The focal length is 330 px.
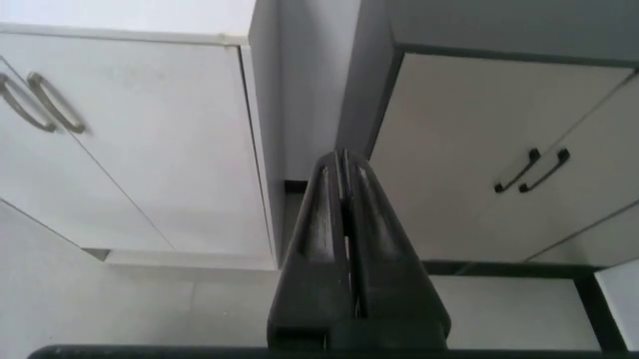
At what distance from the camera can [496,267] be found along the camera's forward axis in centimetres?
111.3

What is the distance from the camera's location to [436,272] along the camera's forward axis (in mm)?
1092
